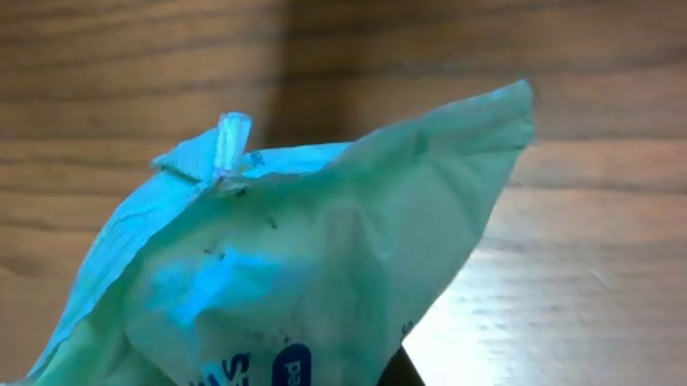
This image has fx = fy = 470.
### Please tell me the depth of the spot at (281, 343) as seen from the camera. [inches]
2.5 in

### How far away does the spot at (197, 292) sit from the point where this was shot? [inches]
2.5 in

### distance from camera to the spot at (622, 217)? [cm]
13.9 cm

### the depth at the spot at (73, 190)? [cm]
16.1 cm

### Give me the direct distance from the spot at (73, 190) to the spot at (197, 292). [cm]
12.5 cm

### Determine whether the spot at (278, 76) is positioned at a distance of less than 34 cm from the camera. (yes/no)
yes

